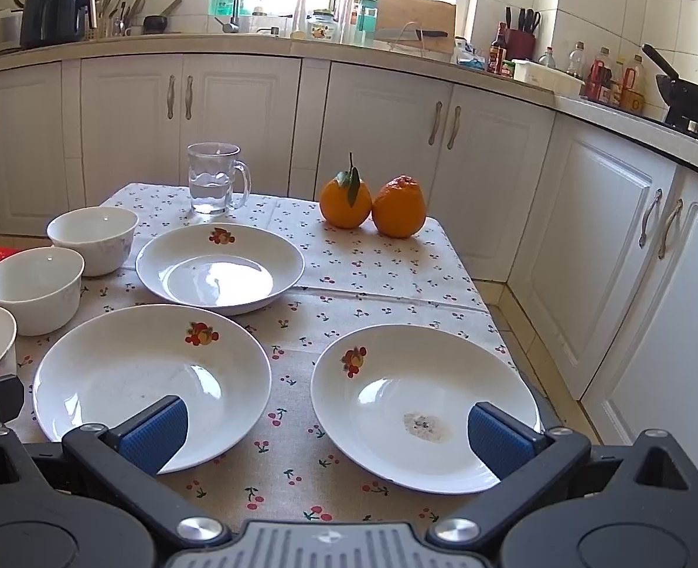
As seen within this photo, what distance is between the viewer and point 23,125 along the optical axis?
117.2cm

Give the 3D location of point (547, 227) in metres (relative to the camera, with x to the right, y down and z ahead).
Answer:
(0.651, -0.189, 1.326)

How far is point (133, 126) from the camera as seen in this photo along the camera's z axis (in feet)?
4.051

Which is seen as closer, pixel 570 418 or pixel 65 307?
pixel 65 307

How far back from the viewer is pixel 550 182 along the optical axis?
1311 mm

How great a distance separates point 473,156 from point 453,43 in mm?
576

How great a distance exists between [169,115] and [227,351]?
1.165 m

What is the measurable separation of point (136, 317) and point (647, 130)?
103.9 cm

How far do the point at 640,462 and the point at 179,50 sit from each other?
139.0 centimetres

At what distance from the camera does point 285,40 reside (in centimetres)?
111.5

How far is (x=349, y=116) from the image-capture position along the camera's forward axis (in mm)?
1274

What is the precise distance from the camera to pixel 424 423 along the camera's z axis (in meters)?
0.325

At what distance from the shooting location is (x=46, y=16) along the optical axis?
1.002 meters

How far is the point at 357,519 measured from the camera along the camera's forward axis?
24.7 centimetres

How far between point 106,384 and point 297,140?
1133 millimetres

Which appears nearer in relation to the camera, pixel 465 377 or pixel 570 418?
pixel 465 377

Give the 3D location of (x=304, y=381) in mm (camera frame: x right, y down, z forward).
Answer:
(-37, 80, 356)

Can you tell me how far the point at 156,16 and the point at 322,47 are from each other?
0.847 metres

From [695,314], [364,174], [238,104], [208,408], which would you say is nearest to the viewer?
[208,408]

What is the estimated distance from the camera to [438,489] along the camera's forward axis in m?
0.251

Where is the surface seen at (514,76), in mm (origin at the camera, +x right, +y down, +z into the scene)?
(582, -723, 1325)

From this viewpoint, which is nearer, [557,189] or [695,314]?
[695,314]

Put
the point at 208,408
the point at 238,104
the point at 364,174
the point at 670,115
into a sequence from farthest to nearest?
the point at 364,174, the point at 238,104, the point at 670,115, the point at 208,408
